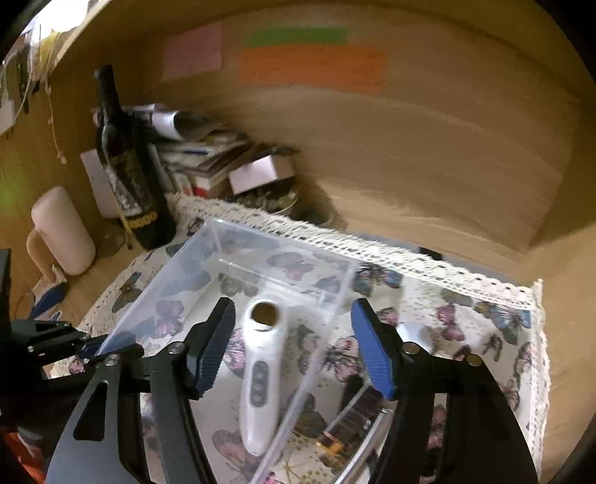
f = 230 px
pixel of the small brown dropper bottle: No small brown dropper bottle visible.
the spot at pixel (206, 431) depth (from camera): 147 mm.
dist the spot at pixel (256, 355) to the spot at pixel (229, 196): 225 mm.
